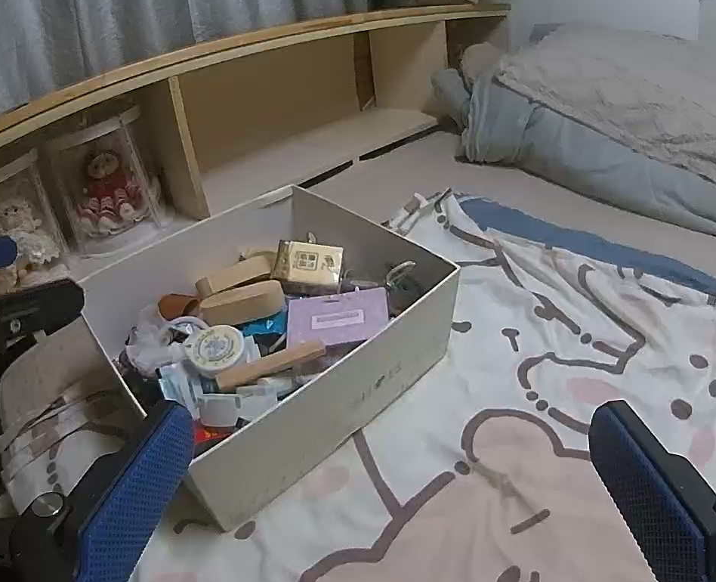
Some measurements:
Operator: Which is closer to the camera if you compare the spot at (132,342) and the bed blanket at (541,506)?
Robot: The bed blanket at (541,506).
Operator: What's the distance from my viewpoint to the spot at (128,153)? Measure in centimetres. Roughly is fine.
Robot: Approx. 65 cm.
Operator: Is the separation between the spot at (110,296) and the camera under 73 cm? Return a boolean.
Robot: True
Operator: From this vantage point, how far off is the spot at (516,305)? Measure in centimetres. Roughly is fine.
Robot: Approx. 54 cm.
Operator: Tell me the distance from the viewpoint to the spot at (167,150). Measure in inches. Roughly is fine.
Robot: Approx. 28 in.
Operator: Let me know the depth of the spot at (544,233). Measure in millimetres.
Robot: Approx. 653 mm.
